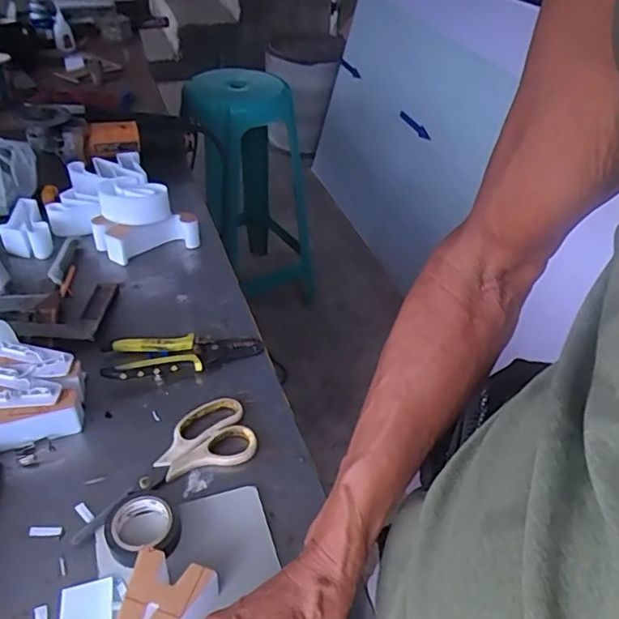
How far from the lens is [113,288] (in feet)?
2.377

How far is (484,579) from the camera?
0.832 feet

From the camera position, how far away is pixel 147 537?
483 millimetres

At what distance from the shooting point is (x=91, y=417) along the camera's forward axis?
22.65 inches

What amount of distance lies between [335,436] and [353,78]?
158.8cm

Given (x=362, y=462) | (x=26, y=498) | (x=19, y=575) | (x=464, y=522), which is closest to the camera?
(x=464, y=522)

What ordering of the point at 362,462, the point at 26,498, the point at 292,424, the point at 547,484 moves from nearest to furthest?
the point at 547,484 → the point at 362,462 → the point at 26,498 → the point at 292,424

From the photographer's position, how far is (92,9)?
1.507 m

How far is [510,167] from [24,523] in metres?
0.473

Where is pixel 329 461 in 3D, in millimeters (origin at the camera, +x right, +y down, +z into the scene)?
(50, 379, 1430)

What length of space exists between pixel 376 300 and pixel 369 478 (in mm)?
1567

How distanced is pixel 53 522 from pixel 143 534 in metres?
0.080

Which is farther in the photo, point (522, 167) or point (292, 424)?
point (292, 424)

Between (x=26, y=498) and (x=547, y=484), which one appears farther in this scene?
(x=26, y=498)

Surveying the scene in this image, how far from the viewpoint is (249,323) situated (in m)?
0.691

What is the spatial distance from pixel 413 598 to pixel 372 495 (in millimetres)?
76

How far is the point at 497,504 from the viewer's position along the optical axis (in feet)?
0.900

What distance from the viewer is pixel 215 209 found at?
4.402ft

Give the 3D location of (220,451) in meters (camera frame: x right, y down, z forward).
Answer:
(-0.085, 0.136, 0.550)

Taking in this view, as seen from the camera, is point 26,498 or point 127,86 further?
point 127,86

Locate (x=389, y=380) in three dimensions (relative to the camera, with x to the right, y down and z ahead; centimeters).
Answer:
(5.6, 5.0, 40.6)

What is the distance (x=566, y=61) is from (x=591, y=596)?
0.231 m

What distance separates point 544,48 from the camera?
0.281 metres
